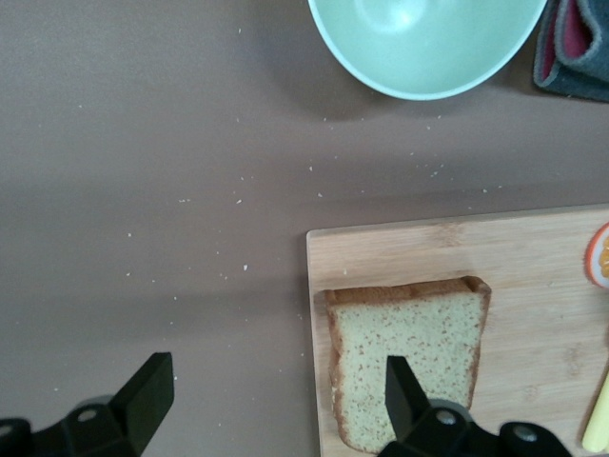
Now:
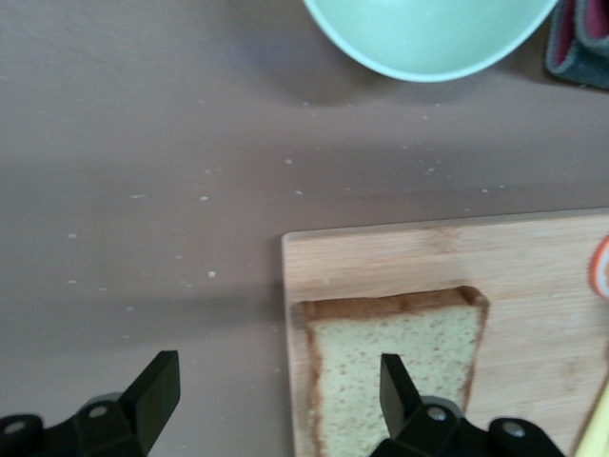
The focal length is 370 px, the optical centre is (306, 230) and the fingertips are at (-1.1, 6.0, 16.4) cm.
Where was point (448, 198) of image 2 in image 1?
[452, 198]
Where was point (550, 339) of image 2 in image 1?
[551, 325]
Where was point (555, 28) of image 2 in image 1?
[540, 48]
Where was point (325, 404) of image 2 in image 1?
[346, 382]
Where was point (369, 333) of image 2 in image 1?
[384, 317]
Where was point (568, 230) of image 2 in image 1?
[562, 225]
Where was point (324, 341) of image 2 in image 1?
[344, 324]
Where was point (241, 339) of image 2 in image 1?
[270, 325]
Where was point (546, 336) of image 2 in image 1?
[548, 323]
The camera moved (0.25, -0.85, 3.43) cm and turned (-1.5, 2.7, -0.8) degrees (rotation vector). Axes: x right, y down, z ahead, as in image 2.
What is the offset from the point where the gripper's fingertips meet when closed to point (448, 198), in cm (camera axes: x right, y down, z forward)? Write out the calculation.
In image 1: (452, 198)
Lens distortion: small
With the camera's turn undone = (452, 198) rotated by (1.5, -2.7, 0.8) degrees = (433, 191)
Disparity in x = 433 - 448 = -15 px
Pixels from centre = 433 - 306 = 127 px
Depth = (focal length · move right - pixels from centre · move ahead) / disparity = (370 · 0.25 - 127 · 3.43) / (-15) = (92.5 - 435.61) / (-15) = -343.11 / (-15) = 22.9 cm
Right of the camera = (x - centre x) · depth / focal length = (448 - 306) · 22.9 / 370 = 8.8 cm
Down from the camera = (y - centre y) · depth / focal length = (198 - 230) · 22.9 / 370 = -2.0 cm
Offset = (right, down, depth) - fingertips = (8.8, -2.0, 22.9) - (-1.1, 6.0, 16.4) = (9.9, -8.0, 6.5) cm
Would the fingertips close on that exact spot? no
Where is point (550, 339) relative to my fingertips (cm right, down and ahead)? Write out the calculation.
In image 1: (551, 325)
Lens distortion: small
With the camera's turn undone = (551, 325) rotated by (1.5, -2.7, 0.8) degrees = (524, 315)
Disparity in x = 524 - 550 = -26 px
Pixels from centre = 524 - 306 = 218 px
Depth = (focal length · move right - pixels from centre · move ahead) / disparity = (370 · 0.25 - 218 · 3.43) / (-26) = (92.5 - 747.74) / (-26) = -655.24 / (-26) = 25.2 cm
Right of the camera ≈ 16.8 cm
Down from the camera ≈ 7.6 cm
Offset = (right, down, depth) - fingertips = (16.8, 7.6, 25.2) - (-1.1, 6.0, 16.4) = (17.9, 1.6, 8.8) cm
Would the fingertips close on that exact spot? no
